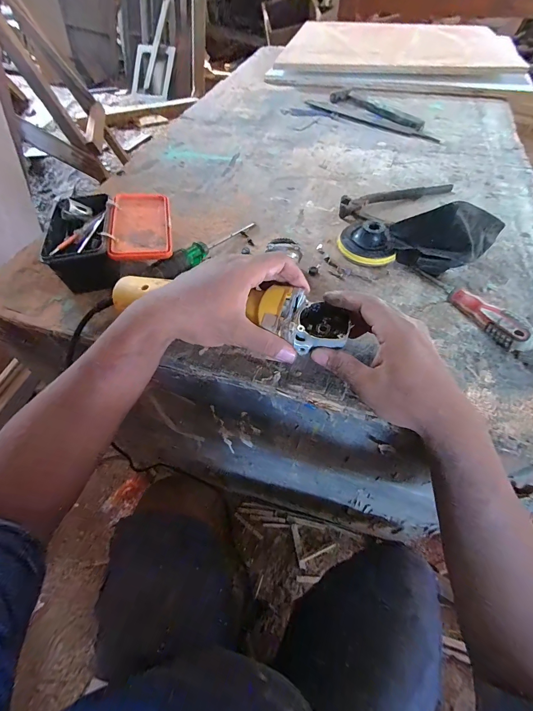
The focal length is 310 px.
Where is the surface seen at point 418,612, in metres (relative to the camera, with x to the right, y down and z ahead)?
(0.259, 0.436, 0.528)

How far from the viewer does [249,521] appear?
90.5 centimetres

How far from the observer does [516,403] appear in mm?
318

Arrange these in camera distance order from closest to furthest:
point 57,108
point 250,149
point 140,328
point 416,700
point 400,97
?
point 140,328 → point 416,700 → point 250,149 → point 400,97 → point 57,108

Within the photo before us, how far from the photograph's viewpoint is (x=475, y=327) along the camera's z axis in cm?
37.6

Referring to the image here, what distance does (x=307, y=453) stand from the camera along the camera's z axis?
0.470 metres

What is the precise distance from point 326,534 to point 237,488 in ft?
0.920

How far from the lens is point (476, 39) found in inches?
38.98

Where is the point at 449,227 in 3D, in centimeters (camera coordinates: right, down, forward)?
(23.1, -16.1, 39.2)

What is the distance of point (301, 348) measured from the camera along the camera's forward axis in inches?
12.55

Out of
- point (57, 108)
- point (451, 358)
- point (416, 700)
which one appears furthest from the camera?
point (57, 108)

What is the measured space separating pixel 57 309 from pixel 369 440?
43.7cm

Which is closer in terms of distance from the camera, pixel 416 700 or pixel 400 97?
pixel 416 700

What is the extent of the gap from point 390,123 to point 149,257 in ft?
2.295

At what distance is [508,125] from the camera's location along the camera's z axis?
72.1 centimetres

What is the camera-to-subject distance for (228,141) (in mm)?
717

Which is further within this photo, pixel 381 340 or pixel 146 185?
pixel 146 185

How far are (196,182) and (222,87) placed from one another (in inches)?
21.27

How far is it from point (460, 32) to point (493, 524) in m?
1.533

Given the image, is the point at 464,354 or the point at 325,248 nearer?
the point at 464,354

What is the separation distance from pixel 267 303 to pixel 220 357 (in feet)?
0.295

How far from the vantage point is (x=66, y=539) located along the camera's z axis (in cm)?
90.4

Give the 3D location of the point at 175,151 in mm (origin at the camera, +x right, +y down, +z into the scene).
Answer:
(-204, -457, 695)
